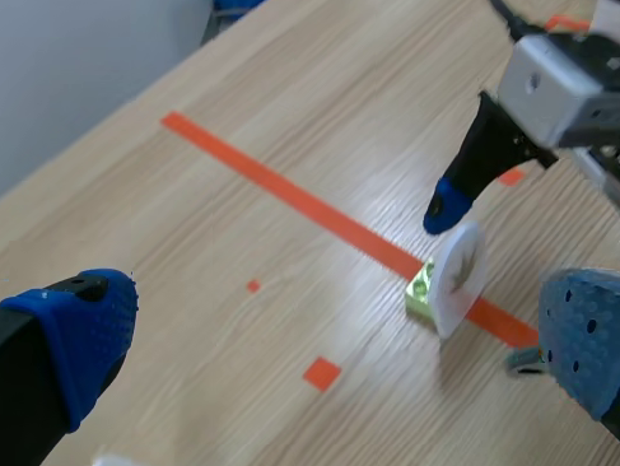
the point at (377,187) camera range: 41 cm
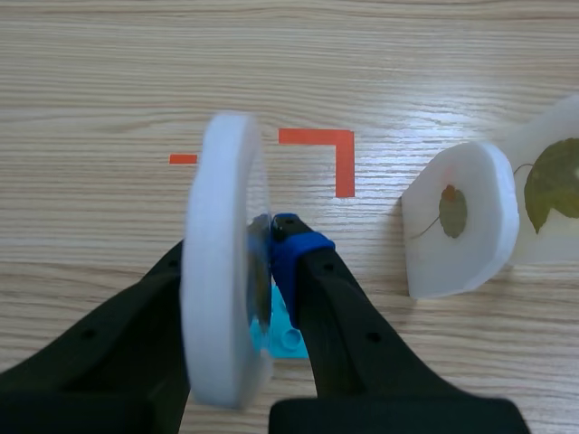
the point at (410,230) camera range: 19 cm
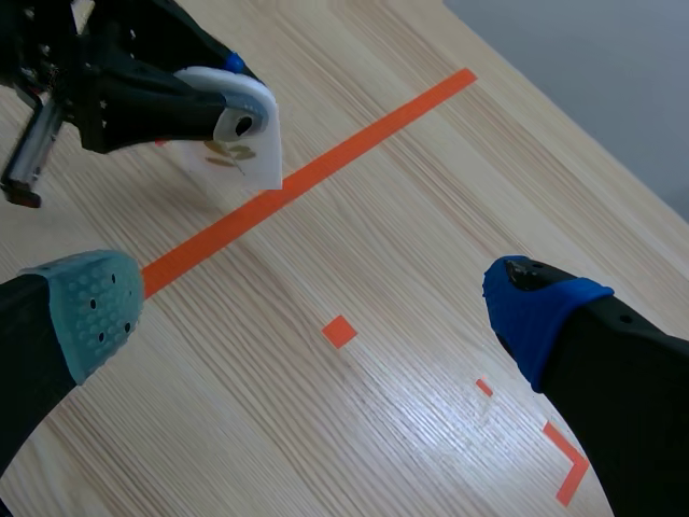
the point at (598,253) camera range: 42 cm
